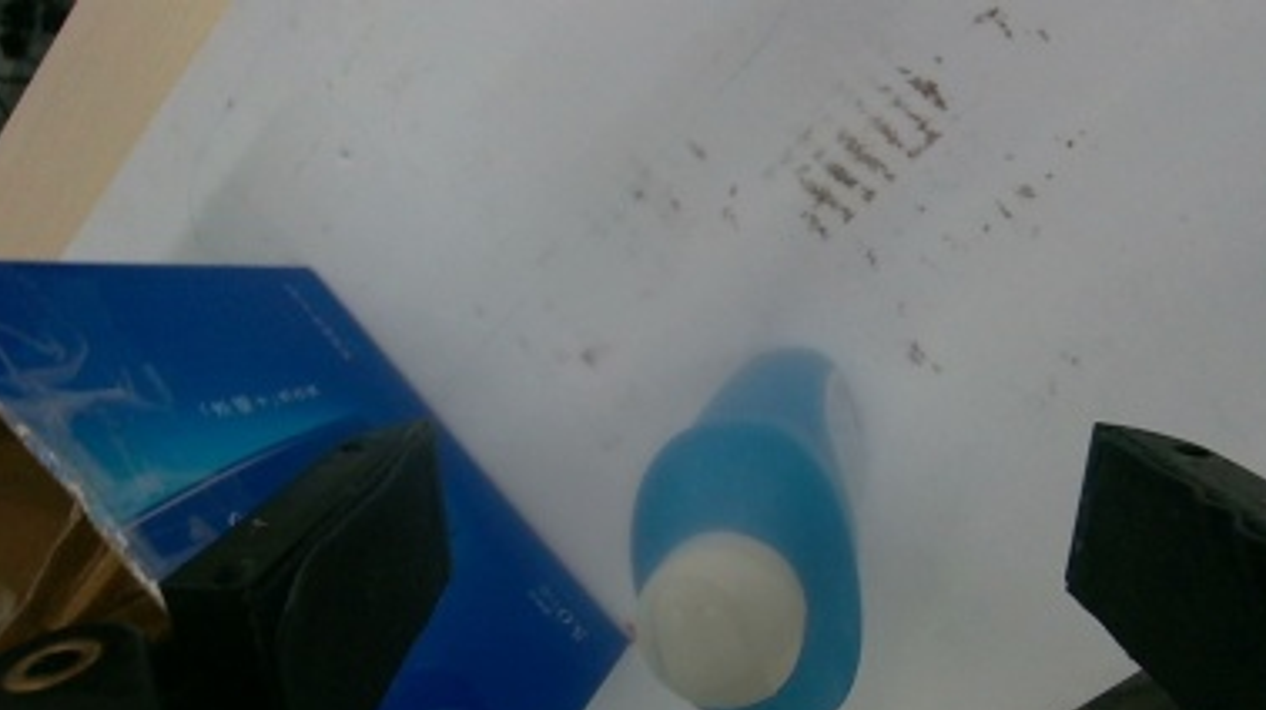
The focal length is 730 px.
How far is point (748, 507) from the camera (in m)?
0.15
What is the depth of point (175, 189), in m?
0.37
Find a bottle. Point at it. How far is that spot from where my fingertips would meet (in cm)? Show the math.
Where the fingertips would meet: at (749, 444), depth ≈ 11.2 cm
Bottle: at (755, 540), depth ≈ 14.4 cm
Forward = object depth - fingertip depth = 14.4 - 11.2 = 3.2 cm
Right of the fingertips ≈ 0.4 cm
Down from the fingertips ≈ 2.1 cm
Total distance = √(forward² + right² + down²) = √(3.2² + 0.4² + 2.1²) = 3.8 cm
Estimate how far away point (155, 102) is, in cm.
37.0
